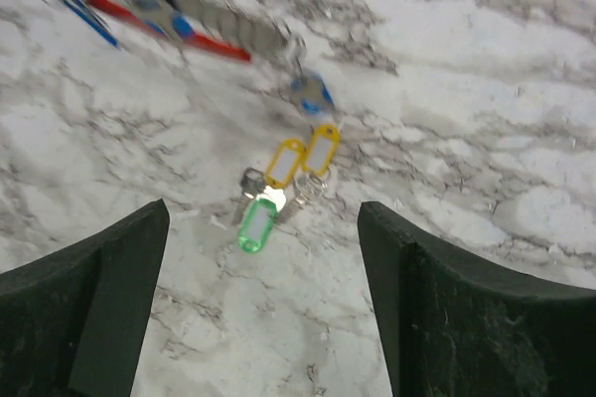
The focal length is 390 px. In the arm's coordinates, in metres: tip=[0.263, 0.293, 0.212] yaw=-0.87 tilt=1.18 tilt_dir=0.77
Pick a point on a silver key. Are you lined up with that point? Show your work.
Silver key: pixel (252, 183)
Where the gripper would land if it went straight down: (303, 245)
Offset right in the picture ≈ -0.043 m
Offset up in the picture ≈ 0.055 m
Picture right, in the arm's axes = (cos(yaw), sin(yaw)) = (cos(-0.87), sin(-0.87)) = (0.645, -0.764)
Picture up, in the arm's axes = (-sin(yaw), cos(yaw)) = (0.764, 0.645)
Move = offset right * picture right + offset up * picture up = -0.043 * (0.645, -0.764) + 0.055 * (0.764, 0.645) = (0.014, 0.068) m
Goal = tip + move = (0.263, 0.293) + (0.014, 0.068) = (0.277, 0.361) m
Length of the move = sqrt(0.014^2 + 0.068^2) = 0.069 m
Lined up (within 0.02 m)? 0.069 >= 0.02, so no
